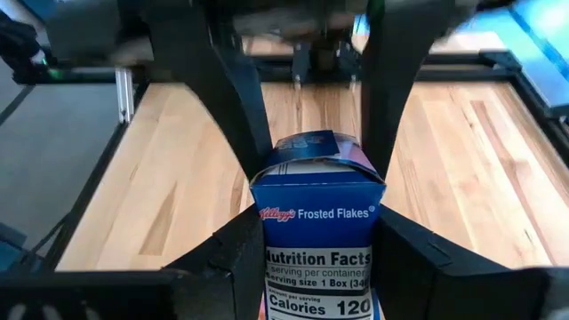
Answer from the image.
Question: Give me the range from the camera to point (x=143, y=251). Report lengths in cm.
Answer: 38.2 centimetres.

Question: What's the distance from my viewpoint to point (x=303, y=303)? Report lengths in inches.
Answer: That's 3.7 inches.

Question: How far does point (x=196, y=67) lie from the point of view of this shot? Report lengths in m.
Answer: 0.101 metres, roughly.

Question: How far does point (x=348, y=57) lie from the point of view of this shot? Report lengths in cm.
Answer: The camera is 57.8 centimetres from point (x=348, y=57).

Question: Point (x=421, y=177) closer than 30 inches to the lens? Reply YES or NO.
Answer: YES

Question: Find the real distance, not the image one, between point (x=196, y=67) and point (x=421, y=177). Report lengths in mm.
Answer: approx 415 millimetres

